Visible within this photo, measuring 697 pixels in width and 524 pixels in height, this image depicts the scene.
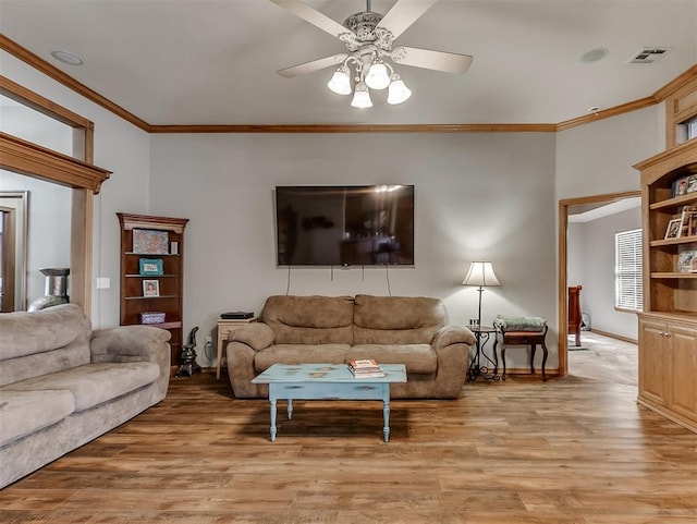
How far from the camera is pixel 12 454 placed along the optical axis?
7.20 feet

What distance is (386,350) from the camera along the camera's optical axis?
379cm

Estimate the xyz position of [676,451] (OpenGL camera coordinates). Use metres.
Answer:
(2.17, -1.25, -2.63)

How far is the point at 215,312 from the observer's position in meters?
4.79

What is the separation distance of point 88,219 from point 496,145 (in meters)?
4.45

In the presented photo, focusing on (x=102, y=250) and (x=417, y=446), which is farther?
(x=102, y=250)

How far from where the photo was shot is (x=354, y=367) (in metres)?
2.93

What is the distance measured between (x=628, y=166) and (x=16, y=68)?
5659mm

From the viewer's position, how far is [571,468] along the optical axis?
239cm

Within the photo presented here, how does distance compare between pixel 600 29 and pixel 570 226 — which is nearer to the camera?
pixel 600 29

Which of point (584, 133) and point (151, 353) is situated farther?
point (584, 133)

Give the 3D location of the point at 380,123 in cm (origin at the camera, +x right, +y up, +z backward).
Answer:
(37, 160, -462)

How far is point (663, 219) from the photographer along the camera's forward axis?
11.7 feet

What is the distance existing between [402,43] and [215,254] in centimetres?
312

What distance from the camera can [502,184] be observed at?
470 centimetres

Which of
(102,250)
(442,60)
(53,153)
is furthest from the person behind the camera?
(102,250)

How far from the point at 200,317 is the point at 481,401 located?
3.27 metres

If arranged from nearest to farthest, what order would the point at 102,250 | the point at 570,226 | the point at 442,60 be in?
the point at 442,60
the point at 102,250
the point at 570,226

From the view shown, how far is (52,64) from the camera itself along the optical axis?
3391mm

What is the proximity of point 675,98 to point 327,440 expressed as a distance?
4316mm

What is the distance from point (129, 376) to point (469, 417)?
2.69 metres

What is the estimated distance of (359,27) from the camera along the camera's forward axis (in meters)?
2.39

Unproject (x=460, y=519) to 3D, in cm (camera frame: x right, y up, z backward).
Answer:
(54, -124, -192)
